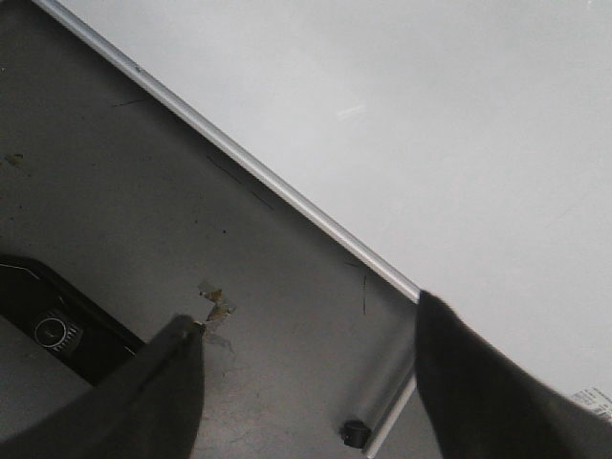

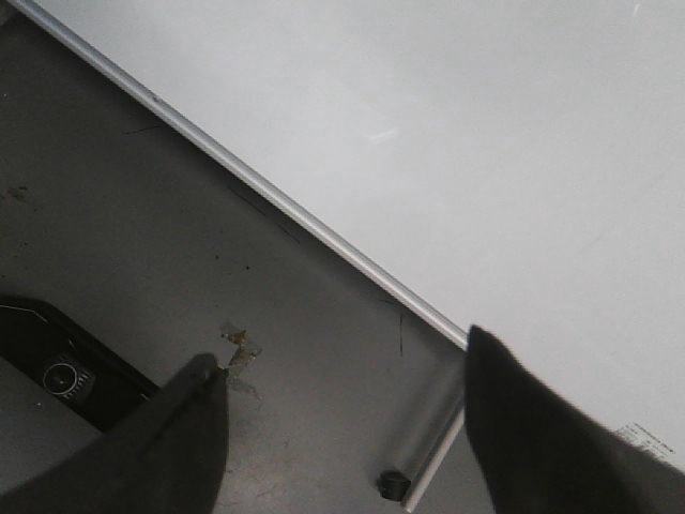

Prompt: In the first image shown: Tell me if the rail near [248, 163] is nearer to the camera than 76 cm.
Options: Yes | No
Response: Yes

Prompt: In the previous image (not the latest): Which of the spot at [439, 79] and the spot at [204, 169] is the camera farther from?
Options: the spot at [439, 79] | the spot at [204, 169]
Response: the spot at [204, 169]

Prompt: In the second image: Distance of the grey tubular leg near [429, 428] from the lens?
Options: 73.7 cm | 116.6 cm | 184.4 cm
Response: 116.6 cm

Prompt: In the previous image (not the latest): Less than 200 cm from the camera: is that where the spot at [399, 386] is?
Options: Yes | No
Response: Yes

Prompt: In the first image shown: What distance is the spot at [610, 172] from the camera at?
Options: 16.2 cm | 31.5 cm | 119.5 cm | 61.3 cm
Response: 31.5 cm

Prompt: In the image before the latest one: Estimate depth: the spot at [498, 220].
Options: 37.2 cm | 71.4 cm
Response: 37.2 cm

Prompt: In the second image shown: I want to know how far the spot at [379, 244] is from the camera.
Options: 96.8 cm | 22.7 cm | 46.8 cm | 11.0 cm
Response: 46.8 cm

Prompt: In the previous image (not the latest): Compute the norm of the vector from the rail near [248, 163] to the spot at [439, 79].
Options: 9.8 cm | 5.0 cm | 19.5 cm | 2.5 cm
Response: 19.5 cm

